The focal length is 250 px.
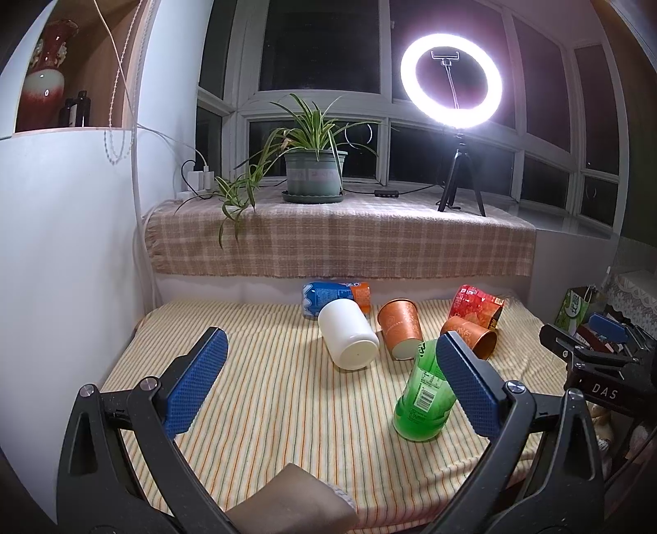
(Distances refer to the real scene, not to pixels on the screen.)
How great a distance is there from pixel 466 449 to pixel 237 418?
0.286 meters

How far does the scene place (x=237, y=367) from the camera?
0.343 metres

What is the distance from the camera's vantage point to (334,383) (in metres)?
0.328

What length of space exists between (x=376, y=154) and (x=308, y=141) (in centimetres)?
76.2

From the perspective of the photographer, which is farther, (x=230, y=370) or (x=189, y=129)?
(x=189, y=129)

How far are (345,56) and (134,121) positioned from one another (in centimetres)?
107.0

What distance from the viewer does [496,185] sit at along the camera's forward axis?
1.265m

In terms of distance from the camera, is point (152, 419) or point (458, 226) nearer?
point (152, 419)

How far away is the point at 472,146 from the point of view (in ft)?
3.845

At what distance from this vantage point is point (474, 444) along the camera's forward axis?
21.0 centimetres

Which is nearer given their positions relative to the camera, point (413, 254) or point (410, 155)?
point (413, 254)

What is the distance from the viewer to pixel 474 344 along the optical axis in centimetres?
31.5

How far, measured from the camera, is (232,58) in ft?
2.832

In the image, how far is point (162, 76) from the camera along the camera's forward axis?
39.9cm

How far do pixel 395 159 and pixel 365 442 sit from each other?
1.220 metres

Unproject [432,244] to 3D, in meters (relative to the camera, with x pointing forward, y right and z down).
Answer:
(0.493, 0.214, -0.032)

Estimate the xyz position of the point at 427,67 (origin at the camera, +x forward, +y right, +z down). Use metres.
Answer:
(0.455, 0.244, -0.478)

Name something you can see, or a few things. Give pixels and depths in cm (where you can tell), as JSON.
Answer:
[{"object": "blue cup", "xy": [335, 296]}, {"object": "tripod", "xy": [452, 82], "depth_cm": 45.5}, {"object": "potted plant", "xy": [314, 175], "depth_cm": 53.0}, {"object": "white wall", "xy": [62, 267]}, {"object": "striped cloth", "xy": [267, 411], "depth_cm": 27.4}, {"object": "windowsill", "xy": [341, 242], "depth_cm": 48.4}]
